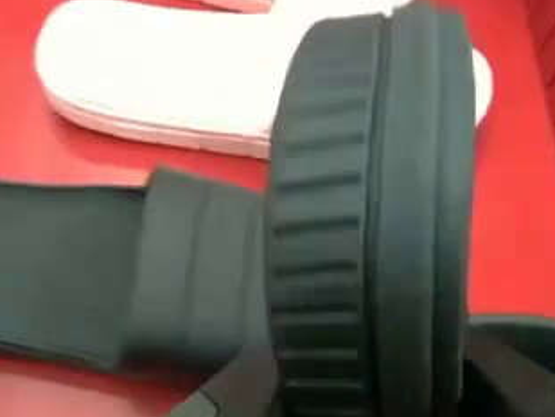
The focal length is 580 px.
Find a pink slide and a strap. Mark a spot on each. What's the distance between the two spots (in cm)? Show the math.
Pink slide: at (164, 76), depth ≈ 31.3 cm
Strap: at (196, 315), depth ≈ 23.0 cm
Difference across the image ≈ 12.3 cm
Depth difference = 31.3 − 23.0 = 8.3 cm
Distance = √(difference across the image² + depth difference²) = √(12.3² + 8.3²) = 14.8 cm
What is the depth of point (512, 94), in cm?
38.1
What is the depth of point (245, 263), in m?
0.245
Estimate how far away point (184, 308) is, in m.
0.229
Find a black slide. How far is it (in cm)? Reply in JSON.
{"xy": [101, 275], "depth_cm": 25.1}
